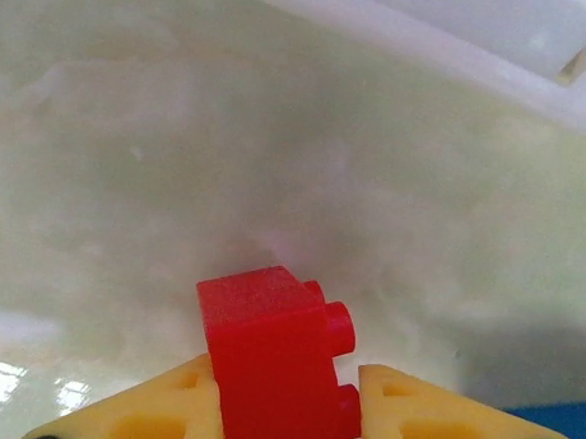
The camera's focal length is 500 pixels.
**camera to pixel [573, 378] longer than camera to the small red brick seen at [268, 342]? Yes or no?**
Yes.

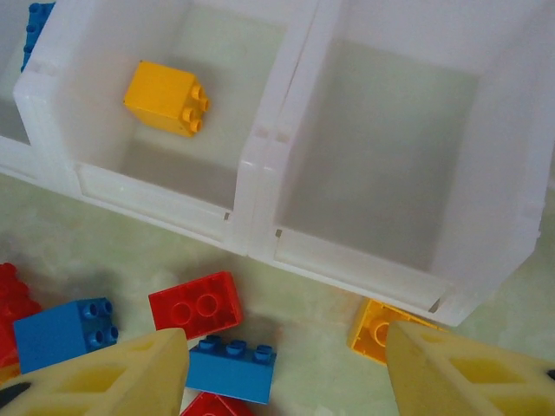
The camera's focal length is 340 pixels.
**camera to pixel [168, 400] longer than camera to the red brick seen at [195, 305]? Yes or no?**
No.

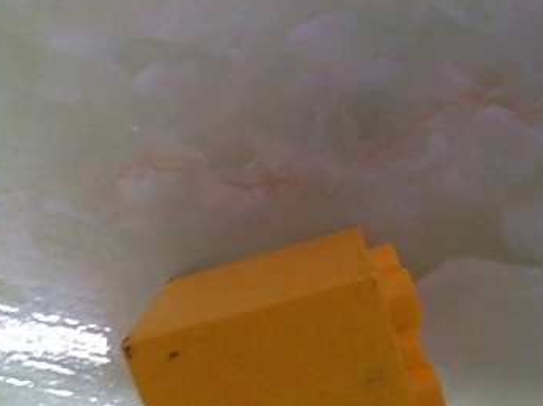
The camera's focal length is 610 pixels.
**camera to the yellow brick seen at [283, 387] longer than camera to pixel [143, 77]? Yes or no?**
No.

